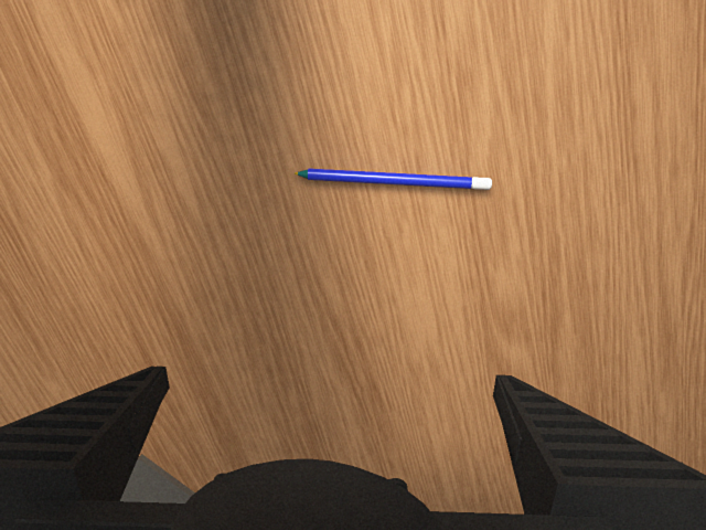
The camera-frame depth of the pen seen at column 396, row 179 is 12.7 in.
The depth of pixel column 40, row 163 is 13.5 in.
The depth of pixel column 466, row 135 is 12.4 in.
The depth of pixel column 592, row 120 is 12.1 in.
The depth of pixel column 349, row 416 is 16.3 in.
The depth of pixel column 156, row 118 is 12.8 in.
